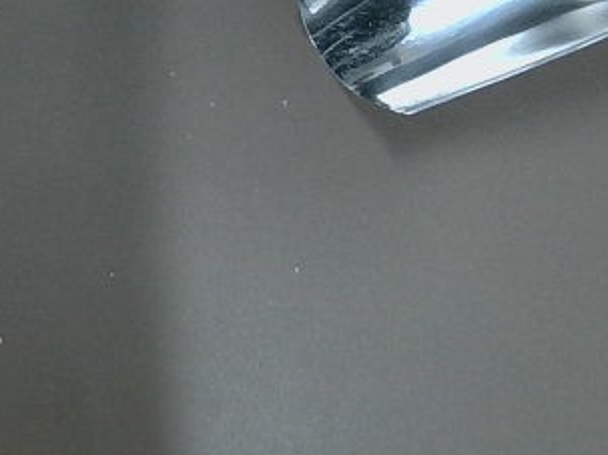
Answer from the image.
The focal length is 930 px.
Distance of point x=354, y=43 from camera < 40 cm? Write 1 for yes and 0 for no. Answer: 1
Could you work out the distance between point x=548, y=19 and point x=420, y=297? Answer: 11 cm.
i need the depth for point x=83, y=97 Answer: 35 cm.
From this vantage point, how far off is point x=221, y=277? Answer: 36 cm.
